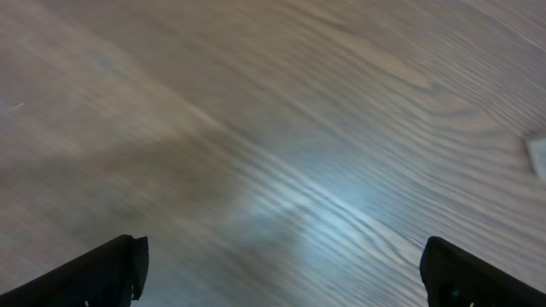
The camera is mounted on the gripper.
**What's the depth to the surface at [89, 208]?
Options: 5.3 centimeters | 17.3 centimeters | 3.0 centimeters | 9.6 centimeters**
17.3 centimeters

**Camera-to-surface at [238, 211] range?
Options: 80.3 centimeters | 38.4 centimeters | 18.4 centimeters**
18.4 centimeters

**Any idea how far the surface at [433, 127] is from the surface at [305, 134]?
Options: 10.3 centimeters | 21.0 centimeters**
10.3 centimeters

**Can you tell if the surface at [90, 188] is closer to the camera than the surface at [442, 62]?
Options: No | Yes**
Yes

